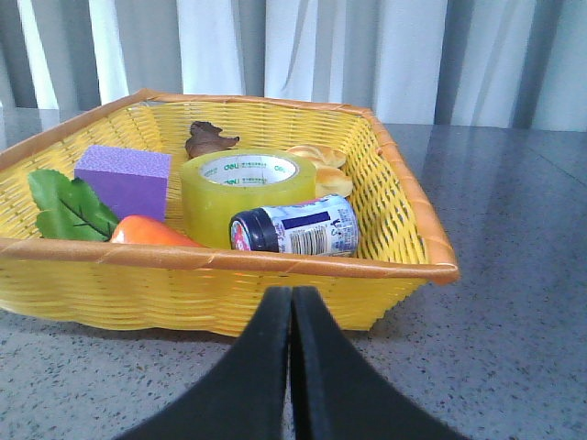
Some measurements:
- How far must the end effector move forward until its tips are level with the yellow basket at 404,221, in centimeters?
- 17.9 centimeters
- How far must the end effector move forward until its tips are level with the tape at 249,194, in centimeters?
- 21.1 centimeters
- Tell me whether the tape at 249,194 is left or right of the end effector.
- left
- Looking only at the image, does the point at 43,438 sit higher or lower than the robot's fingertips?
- lower
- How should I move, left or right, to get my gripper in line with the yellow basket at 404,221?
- right
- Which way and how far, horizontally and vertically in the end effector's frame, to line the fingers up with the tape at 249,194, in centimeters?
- left by 3.5 centimeters, down by 3.4 centimeters
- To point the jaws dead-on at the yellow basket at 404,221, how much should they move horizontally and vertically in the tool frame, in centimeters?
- right by 7.0 centimeters, down by 4.1 centimeters
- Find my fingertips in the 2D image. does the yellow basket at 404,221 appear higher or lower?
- higher
